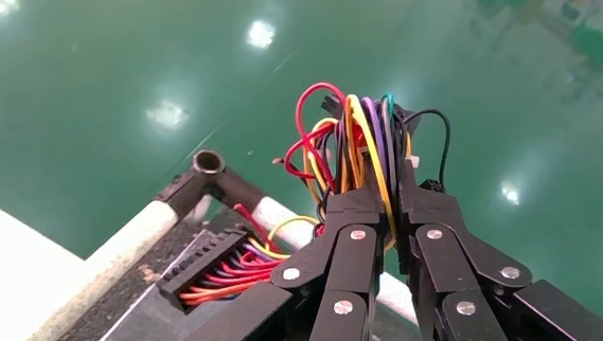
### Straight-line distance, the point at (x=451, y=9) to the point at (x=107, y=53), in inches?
77.1 in

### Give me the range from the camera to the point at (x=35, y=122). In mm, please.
1461 mm

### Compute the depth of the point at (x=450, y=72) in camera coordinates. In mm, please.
2290 mm

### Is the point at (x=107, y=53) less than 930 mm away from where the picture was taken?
no

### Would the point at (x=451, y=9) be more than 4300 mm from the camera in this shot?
no

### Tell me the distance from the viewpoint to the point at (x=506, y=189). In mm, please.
1887 mm

